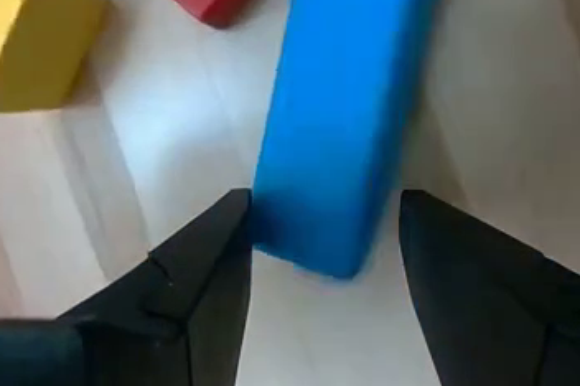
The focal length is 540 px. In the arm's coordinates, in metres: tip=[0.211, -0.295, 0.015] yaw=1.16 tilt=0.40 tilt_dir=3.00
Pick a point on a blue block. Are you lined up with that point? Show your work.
Blue block: at (348, 68)
Going straight down, the gripper lands at: (321, 215)
Error right in the image ≈ 0.006 m
Error up in the image ≈ 0.029 m
Image right, in the arm's axes = (cos(yaw), sin(yaw)) = (cos(1.16), sin(1.16)) = (0.399, 0.917)
Image up, in the arm's axes = (-sin(yaw), cos(yaw)) = (-0.917, 0.399)
Move = error right × image right + error up × image up = 0.006 × (0.399, 0.917) + 0.029 × (-0.917, 0.399) = (-0.024, 0.017) m
New position = tip + move = (0.211, -0.295) + (-0.024, 0.017) = (0.187, -0.278) m
Length of the move = √((-0.024)² + 0.017²) = 0.029 m
Lined up (within 0.02 m)? 0.029 ≥ 0.02, so no
